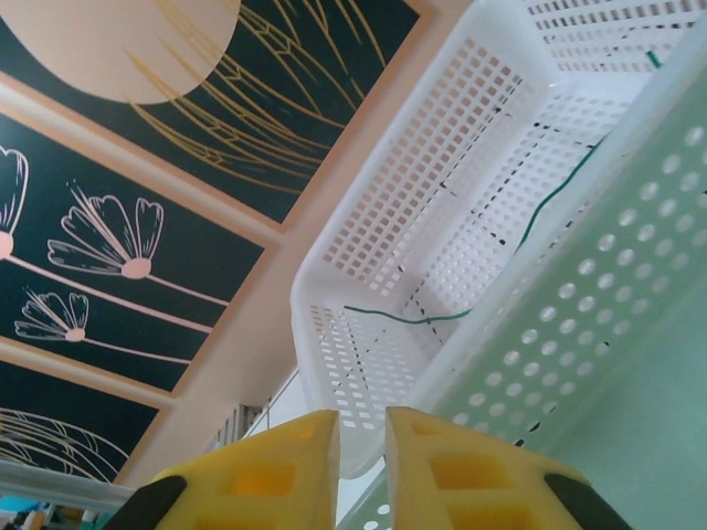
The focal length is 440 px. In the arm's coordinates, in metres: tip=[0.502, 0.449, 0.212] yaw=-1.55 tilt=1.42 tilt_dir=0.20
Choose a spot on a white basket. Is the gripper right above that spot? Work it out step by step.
White basket: pixel (528, 83)
Going straight down, the gripper lands: below the image
Error right in the image ≈ 0.072 m
Error up in the image ≈ 0.369 m
Image right, in the arm's axes = (cos(yaw), sin(yaw)) = (cos(-1.55), sin(-1.55)) = (0.021, -1.000)
Image up, in the arm's axes = (-sin(yaw), cos(yaw)) = (1.000, 0.021)
Move = error right × image right + error up × image up = 0.072 × (0.021, -1.000) + 0.369 × (1.000, 0.021) = (0.371, -0.064) m
New position = tip + move = (0.502, 0.449) + (0.371, -0.064) = (0.873, 0.385) m
Length of the move = √(0.371² + (-0.064)²) = 0.376 m
Lined up (within 0.02 m)? 0.376 ≥ 0.02, so no
